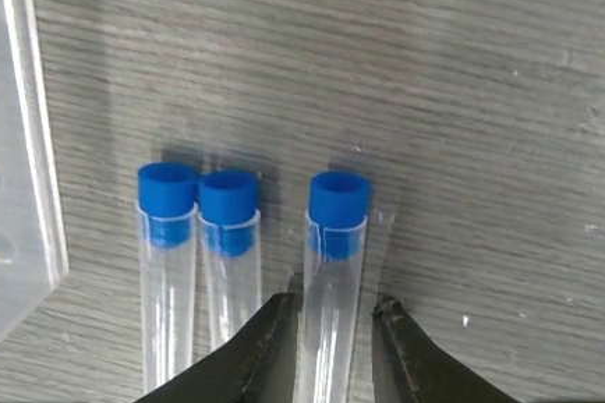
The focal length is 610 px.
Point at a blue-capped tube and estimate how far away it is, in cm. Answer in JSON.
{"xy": [339, 190], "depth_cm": 12.9}
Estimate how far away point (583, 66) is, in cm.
11.7
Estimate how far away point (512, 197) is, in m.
0.132
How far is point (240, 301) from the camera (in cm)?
15.1
